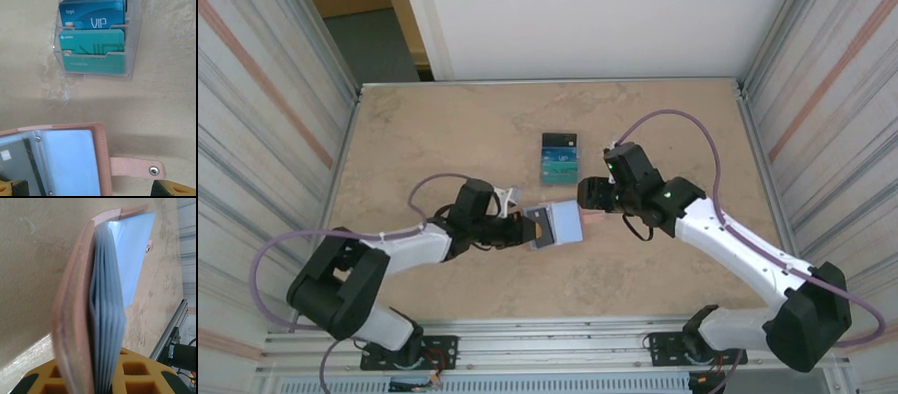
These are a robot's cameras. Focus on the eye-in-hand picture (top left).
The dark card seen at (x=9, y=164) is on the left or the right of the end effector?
left
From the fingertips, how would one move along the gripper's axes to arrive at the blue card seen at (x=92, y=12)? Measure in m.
right 0.002 m, up 0.081 m and forward 0.216 m
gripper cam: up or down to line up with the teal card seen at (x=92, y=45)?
up
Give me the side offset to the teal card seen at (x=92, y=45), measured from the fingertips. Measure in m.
right 0.002 m
